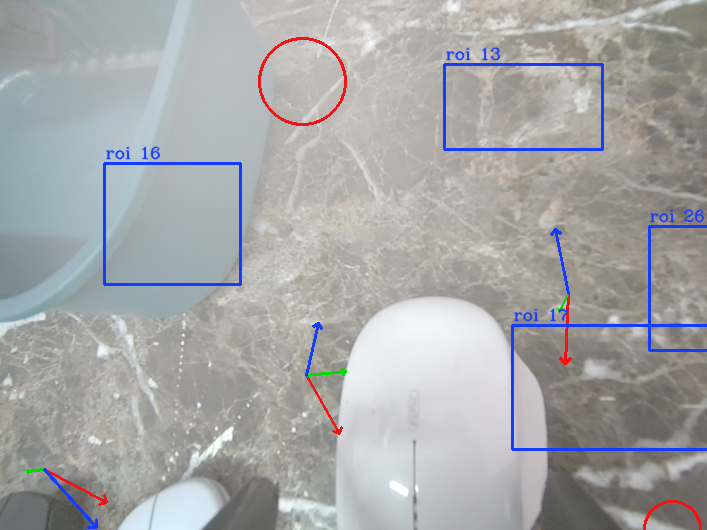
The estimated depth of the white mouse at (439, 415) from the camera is 0.101 meters.
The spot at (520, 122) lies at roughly 0.149 meters from the camera.
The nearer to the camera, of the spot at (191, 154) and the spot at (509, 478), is the spot at (509, 478).
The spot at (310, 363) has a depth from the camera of 0.155 meters.
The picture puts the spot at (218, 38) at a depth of 0.146 meters.
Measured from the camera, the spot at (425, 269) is 0.147 meters away.
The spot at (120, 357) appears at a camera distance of 0.193 meters.
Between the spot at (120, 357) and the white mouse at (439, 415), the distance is 0.164 meters.
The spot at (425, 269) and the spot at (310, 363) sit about 0.060 meters from each other.
